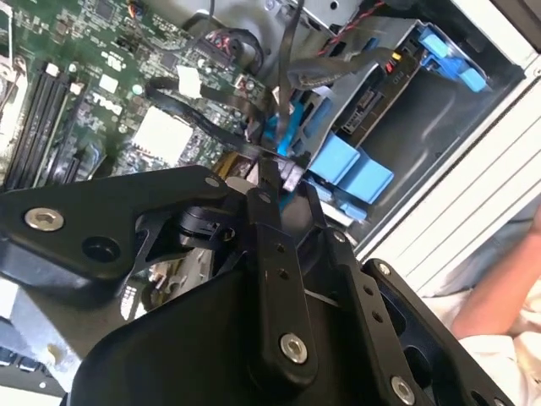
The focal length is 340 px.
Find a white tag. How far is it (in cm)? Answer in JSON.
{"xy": [188, 75], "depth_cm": 29.8}
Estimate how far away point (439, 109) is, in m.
0.23
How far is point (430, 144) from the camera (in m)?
0.23
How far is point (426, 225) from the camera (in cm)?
44.6
